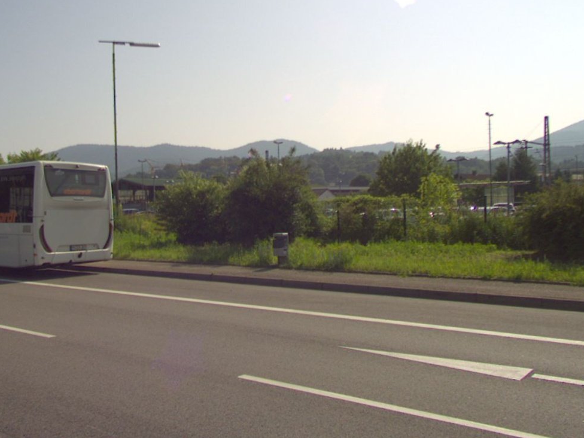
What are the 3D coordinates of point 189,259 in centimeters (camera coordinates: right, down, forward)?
(-291, 111, 1668)

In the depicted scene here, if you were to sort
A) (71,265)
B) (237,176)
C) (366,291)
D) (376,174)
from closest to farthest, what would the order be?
(366,291) < (71,265) < (237,176) < (376,174)

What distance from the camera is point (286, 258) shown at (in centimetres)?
1531

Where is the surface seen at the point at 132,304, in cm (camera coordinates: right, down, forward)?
(-286, 150, 1046)

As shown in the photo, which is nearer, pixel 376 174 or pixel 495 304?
pixel 495 304

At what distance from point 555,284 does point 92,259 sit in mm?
10698

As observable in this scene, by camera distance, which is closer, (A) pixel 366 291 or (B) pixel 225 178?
(A) pixel 366 291

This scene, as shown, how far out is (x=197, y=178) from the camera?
21.3 meters

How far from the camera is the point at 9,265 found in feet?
48.3

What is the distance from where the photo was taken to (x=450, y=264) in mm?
13861

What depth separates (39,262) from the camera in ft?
46.1

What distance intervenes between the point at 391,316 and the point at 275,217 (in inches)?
369

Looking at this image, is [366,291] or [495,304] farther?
[366,291]

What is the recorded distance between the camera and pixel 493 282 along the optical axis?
1218cm

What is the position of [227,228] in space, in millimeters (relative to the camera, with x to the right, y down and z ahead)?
(-2469, 344, 22423)

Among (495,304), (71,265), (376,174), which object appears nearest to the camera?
(495,304)

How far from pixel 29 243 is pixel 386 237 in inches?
444

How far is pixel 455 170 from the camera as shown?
41656 mm

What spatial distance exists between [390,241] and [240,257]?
19.7 ft

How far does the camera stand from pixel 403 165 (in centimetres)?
4000

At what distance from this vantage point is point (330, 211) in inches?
839

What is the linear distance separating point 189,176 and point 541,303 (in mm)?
13526

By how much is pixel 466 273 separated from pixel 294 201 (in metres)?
6.91
